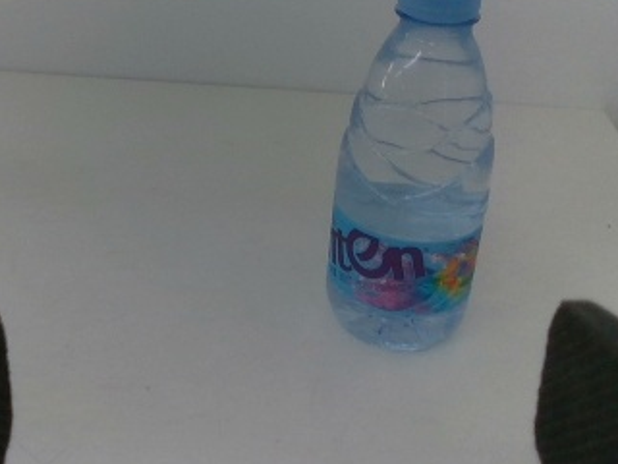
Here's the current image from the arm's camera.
Query: The bottle: how far in front of the fingers, along the direction the hand points, in cm?
Result: 22.3 centimeters.
Query: Right or left: which way to slide the gripper toward the bottle?
Result: Right.
